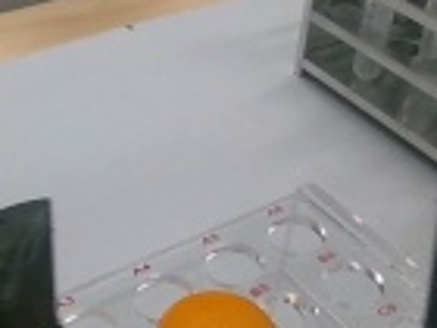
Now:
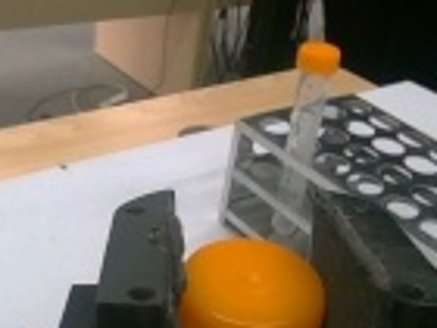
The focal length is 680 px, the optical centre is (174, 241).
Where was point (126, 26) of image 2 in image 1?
out of view
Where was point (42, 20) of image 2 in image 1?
out of view
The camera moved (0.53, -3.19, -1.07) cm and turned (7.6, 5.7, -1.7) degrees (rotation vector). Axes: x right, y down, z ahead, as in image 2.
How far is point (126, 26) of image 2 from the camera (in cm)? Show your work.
Same point in image 1: out of view, so can't triangulate
Depth by eye ≈ 214.5 cm
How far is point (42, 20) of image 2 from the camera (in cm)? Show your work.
Same point in image 1: out of view, so can't triangulate
Depth by eye ≈ 164.5 cm
